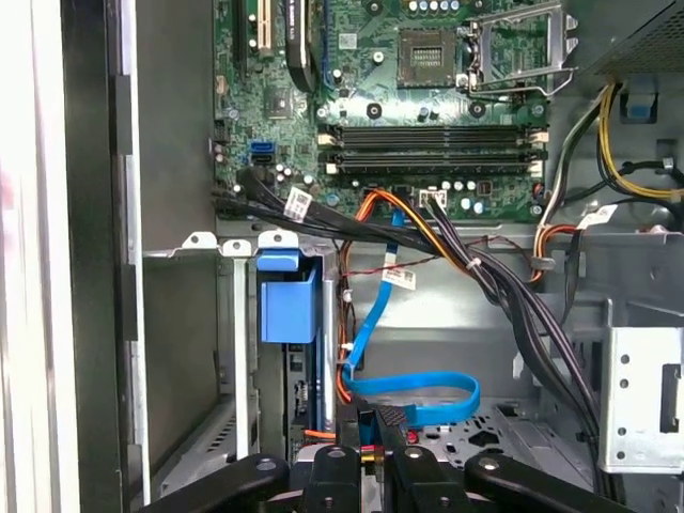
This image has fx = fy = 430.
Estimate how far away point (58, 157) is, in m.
0.349
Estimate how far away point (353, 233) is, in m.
0.258
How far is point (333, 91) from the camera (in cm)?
31.2
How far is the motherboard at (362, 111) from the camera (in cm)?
31.7
